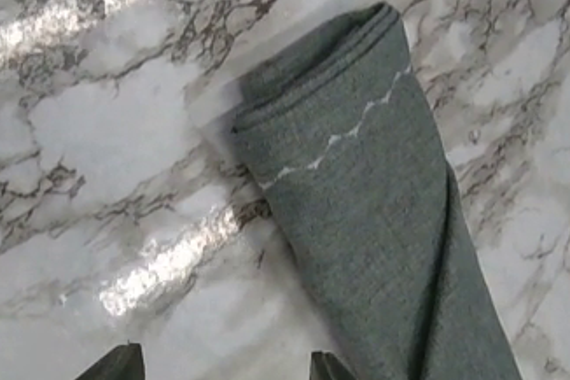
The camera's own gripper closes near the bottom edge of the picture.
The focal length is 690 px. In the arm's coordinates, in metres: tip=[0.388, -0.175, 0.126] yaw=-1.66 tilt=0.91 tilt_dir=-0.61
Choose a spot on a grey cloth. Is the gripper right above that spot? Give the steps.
Grey cloth: pixel (338, 140)
Going straight down, the gripper lands at: (70, 304)
Error right in the image ≈ 0.092 m
Error up in the image ≈ 0.057 m
Image right, in the arm's axes = (cos(yaw), sin(yaw)) = (cos(-1.66), sin(-1.66)) = (-0.089, -0.996)
Image up, in the arm's axes = (-sin(yaw), cos(yaw)) = (0.996, -0.089)
Move = error right · image right + error up · image up = 0.092 · (-0.089, -0.996) + 0.057 · (0.996, -0.089) = (0.049, -0.097) m
New position = tip + move = (0.388, -0.175) + (0.049, -0.097) = (0.437, -0.272) m
Distance to move = √(0.049² + (-0.097)²) = 0.109 m
Lined up (within 0.02 m)? 0.109 ≥ 0.02, so no
